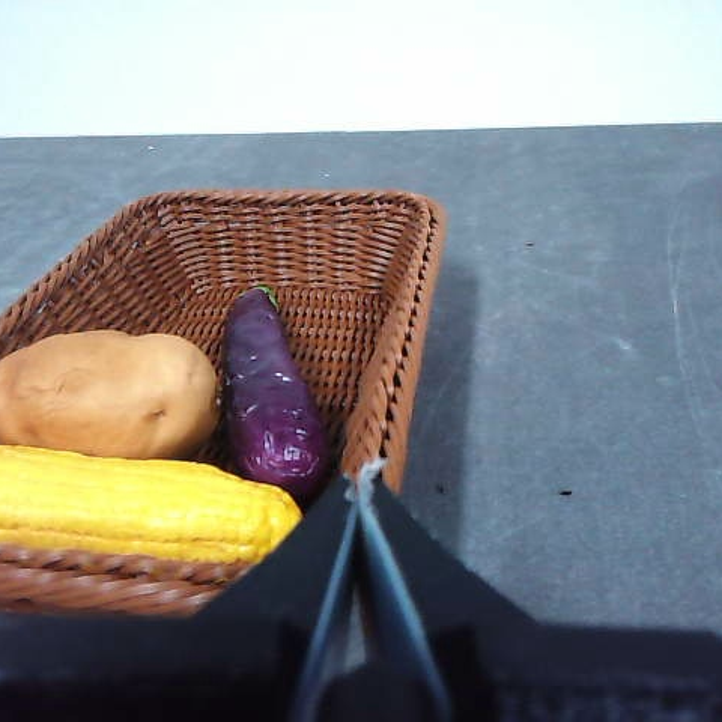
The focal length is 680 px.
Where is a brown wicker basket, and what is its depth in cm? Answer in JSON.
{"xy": [349, 256], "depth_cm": 40.9}
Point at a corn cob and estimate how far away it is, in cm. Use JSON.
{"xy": [9, 495], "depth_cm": 22.5}
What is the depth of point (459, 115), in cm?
70.2
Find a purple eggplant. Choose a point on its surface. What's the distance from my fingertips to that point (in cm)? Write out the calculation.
Where the fingertips would meet: at (366, 489), depth ≈ 13.4 cm
Purple eggplant: at (276, 429), depth ≈ 25.1 cm
Forward = object depth − fingertip depth = 25.1 − 13.4 = 11.7 cm
Right of the fingertips ≈ -3.4 cm
Down from the fingertips ≈ 0.0 cm
Total distance = √(forward² + right² + down²) = √(11.7² + (-3.4)² + 0.0²) = 12.2 cm
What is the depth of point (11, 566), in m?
0.188
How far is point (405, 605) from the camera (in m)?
0.084
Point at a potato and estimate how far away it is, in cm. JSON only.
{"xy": [92, 391], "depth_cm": 24.9}
